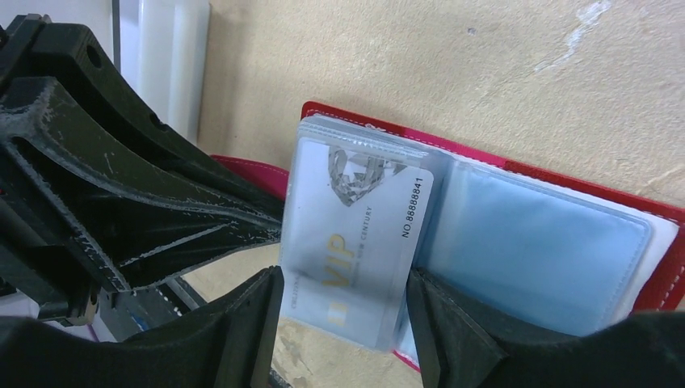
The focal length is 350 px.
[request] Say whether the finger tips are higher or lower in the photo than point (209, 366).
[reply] Higher
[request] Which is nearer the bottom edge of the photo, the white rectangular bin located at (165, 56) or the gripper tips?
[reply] The gripper tips
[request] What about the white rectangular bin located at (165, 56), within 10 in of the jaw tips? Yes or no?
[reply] Yes
